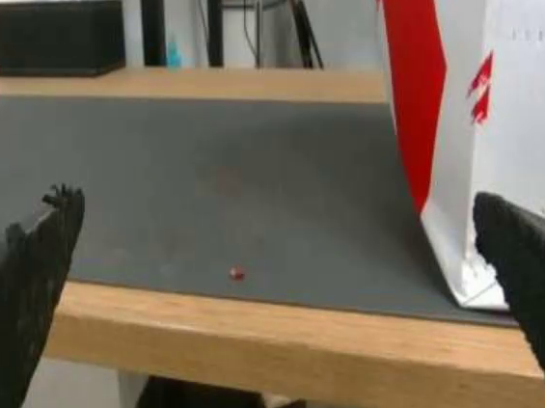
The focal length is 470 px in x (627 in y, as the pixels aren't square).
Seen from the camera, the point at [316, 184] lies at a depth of 38.9cm.
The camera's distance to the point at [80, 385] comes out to 116.5cm.
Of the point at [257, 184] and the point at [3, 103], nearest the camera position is the point at [257, 184].
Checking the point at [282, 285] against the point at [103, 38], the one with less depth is the point at [282, 285].
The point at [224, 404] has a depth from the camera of 125.4cm.
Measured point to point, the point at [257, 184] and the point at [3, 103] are 46.3cm apart.
